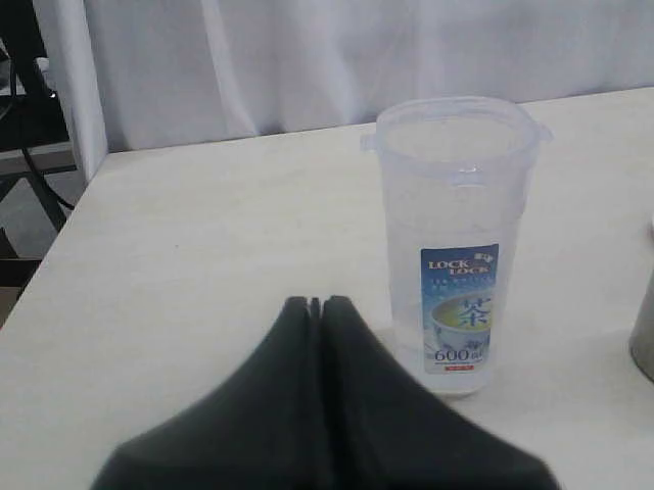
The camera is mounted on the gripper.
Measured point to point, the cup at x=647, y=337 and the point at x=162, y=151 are 56.8 cm apart.
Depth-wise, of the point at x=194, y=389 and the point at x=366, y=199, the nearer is the point at x=194, y=389.
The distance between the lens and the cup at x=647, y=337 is 31.0 cm.
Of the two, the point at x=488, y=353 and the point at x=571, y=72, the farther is the point at x=571, y=72.
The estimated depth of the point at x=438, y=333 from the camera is 28.3 cm.
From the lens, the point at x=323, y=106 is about 66.3 cm away.
